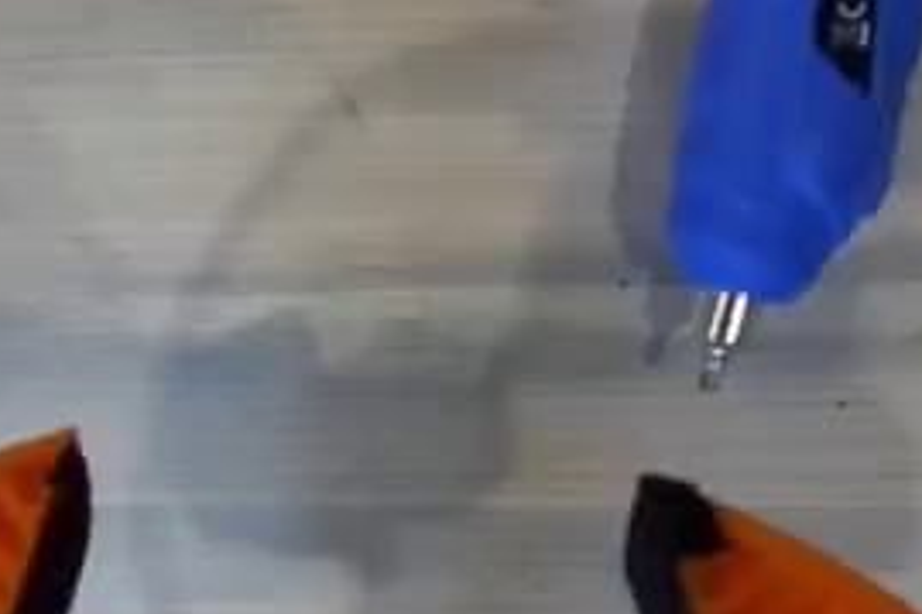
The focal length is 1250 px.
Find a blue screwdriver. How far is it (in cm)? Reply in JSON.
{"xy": [810, 39], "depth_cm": 25.6}
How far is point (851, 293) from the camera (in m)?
0.31
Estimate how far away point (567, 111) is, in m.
0.30
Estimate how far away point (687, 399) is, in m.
0.32
